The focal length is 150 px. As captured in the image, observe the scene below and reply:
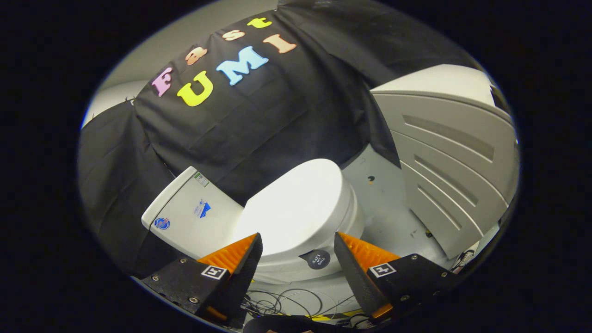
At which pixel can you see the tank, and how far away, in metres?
[189, 217], 0.353 metres

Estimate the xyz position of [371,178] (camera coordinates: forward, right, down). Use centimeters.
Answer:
(75.6, 37.9, 3.7)

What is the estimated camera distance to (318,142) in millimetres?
1076

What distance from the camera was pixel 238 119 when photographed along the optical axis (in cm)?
95.1

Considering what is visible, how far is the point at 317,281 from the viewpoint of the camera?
435 mm

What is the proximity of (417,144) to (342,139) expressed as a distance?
3.008ft

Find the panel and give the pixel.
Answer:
[453,161]

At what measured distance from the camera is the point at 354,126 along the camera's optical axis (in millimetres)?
1074

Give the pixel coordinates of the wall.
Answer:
[259,125]

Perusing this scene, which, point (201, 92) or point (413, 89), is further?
point (201, 92)

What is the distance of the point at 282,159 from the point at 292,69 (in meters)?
0.789

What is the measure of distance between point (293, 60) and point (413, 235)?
1350 millimetres

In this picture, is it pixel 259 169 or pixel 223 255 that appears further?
pixel 259 169

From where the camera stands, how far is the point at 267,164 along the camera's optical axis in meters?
1.088

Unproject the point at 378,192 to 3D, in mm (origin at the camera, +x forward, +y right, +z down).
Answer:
(655, 370, 109)

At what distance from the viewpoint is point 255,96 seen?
2.964ft

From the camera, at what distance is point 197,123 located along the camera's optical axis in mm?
919

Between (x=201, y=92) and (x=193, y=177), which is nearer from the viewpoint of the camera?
(x=193, y=177)

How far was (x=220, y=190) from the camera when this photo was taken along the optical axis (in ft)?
1.738

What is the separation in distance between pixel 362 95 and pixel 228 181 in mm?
1262

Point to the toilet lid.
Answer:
(300, 203)
